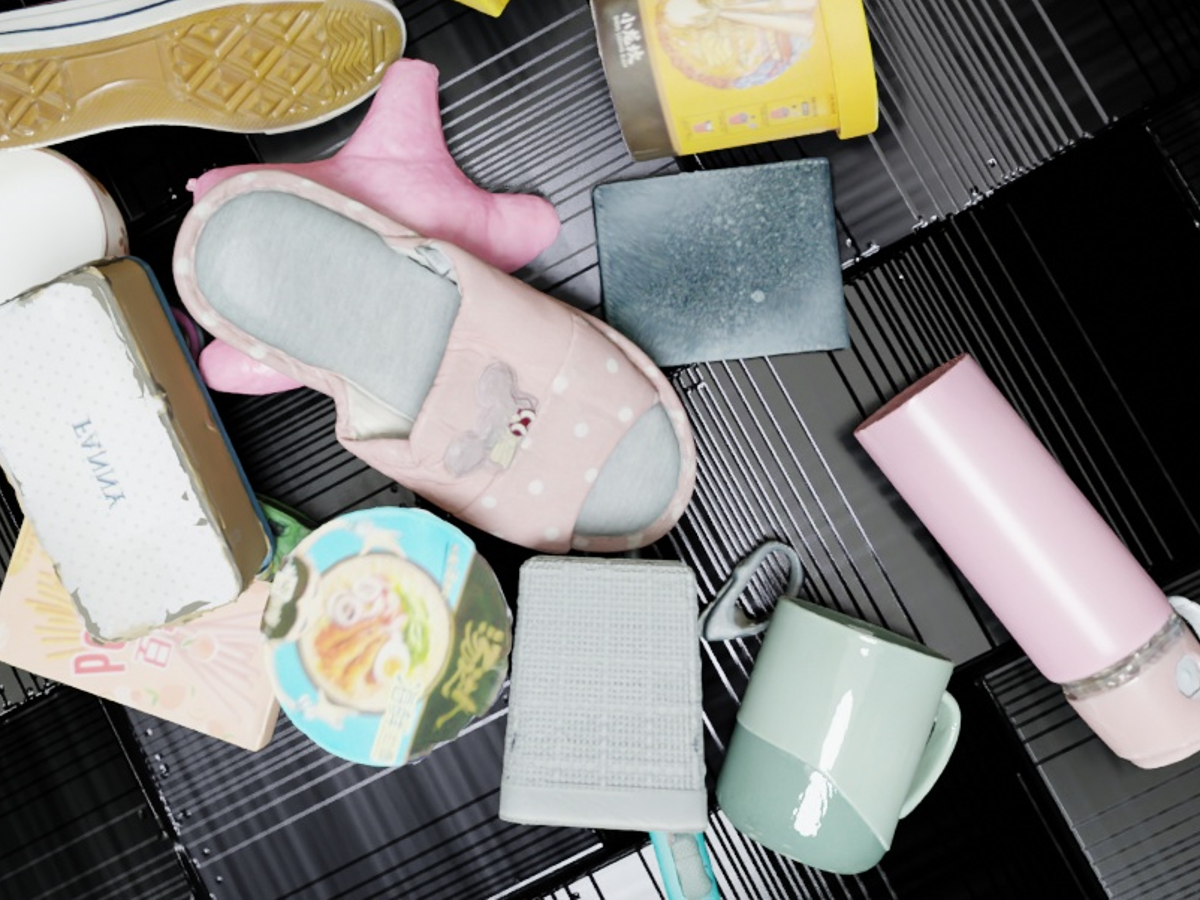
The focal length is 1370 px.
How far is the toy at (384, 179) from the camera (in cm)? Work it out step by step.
Edges: (206, 383), (547, 199)
Actual span ≈ 19.3 cm
Span in the image = √((547 - 206)² + (383 - 199)²) = 387 px
Depth = focal length × actual span / span in the image = 1370 × 19.3 / 387 = 68.3 cm
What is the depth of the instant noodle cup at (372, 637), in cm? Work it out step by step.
Edges: (387, 507), (387, 768)
Actual span ≈ 12.3 cm
Span in the image = 768 - 507 = 261 px
Depth = focal length × actual span / span in the image = 1370 × 12.3 / 261 = 64.6 cm
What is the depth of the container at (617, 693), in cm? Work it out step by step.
Edges: (603, 559), (603, 828)
Actual span ≈ 12.4 cm
Span in the image = 828 - 559 = 269 px
Depth = focal length × actual span / span in the image = 1370 × 12.4 / 269 = 63.2 cm
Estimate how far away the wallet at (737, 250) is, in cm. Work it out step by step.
Edges: (600, 279), (839, 253)
Actual span ≈ 12.1 cm
Span in the image = √((839 - 600)² + (279 - 253)²) = 240 px
Depth = focal length × actual span / span in the image = 1370 × 12.1 / 240 = 69.1 cm
